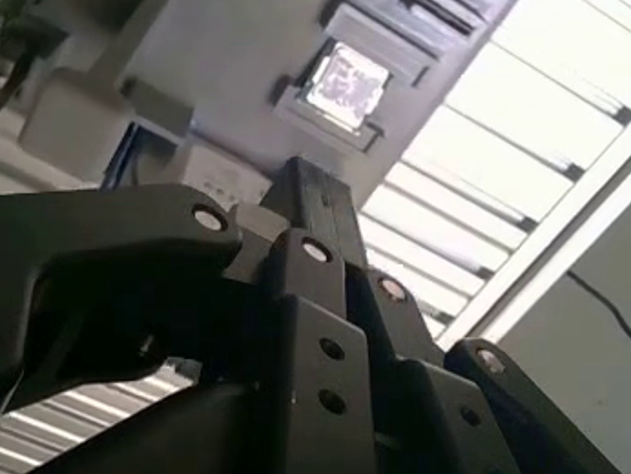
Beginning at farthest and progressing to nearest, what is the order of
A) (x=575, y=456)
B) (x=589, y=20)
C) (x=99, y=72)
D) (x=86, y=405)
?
1. (x=86, y=405)
2. (x=589, y=20)
3. (x=99, y=72)
4. (x=575, y=456)

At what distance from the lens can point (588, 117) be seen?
0.385 metres

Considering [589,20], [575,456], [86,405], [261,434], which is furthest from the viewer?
[86,405]

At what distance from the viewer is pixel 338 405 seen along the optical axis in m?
0.084

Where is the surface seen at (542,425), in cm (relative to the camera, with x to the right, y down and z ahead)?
(3.2, 2.7, 10.5)

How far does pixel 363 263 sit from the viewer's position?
0.132m

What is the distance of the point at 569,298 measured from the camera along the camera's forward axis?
1.417 meters

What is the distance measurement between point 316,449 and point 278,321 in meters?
0.024

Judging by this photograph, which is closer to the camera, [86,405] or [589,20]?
[589,20]

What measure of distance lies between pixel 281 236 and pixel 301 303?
0.088 feet

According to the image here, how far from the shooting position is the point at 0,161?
38.8 centimetres

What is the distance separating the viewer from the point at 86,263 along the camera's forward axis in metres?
0.088

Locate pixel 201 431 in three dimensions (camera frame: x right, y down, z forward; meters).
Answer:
(-0.013, 0.021, 0.079)

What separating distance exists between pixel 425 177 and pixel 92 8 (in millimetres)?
195

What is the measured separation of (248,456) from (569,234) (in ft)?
1.246

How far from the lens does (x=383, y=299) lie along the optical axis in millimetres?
120

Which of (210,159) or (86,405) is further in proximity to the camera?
(86,405)

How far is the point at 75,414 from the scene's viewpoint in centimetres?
49.2

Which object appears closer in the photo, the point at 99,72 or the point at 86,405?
the point at 99,72

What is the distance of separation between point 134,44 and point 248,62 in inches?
3.55

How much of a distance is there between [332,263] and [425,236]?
12.13 inches

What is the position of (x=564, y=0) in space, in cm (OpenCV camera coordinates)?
(12.1, -11.5, 35.1)

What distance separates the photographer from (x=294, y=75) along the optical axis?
1.174 feet
